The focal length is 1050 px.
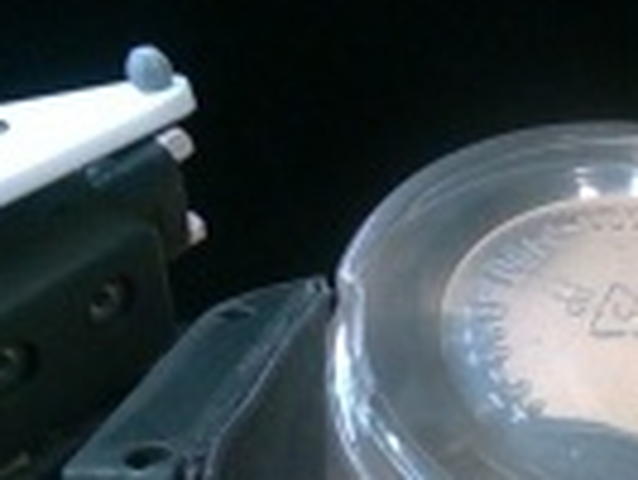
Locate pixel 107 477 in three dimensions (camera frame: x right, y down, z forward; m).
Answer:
(-0.013, 0.016, 0.072)

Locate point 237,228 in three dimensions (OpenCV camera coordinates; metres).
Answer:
(-0.075, -0.010, 1.071)

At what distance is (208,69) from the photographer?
102.1cm

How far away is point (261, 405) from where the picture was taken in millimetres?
86

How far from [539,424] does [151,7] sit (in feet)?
3.06

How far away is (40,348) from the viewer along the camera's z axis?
0.18m

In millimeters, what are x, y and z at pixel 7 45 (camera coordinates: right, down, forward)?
(-255, -162, 966)

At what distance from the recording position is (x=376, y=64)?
106.6cm

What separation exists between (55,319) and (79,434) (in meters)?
0.02

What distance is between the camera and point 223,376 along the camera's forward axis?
0.09m

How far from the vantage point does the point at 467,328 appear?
0.10 metres

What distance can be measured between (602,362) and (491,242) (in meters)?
0.02

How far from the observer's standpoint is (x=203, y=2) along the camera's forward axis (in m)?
1.00

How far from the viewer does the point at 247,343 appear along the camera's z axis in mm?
93

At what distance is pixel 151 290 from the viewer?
7.52 inches
